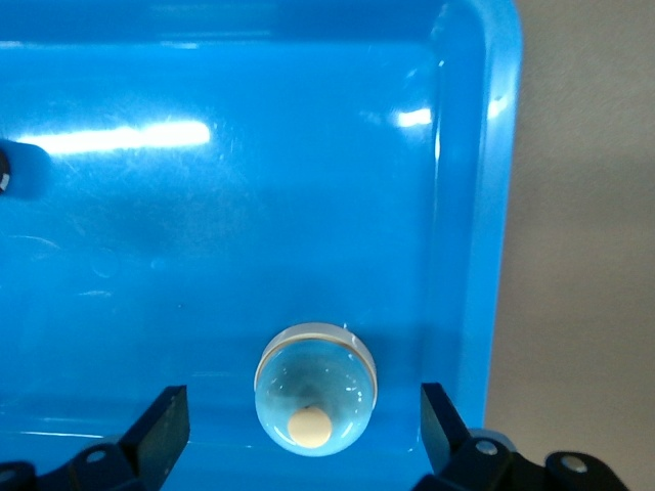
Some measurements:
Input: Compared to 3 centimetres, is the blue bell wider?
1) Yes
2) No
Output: 1
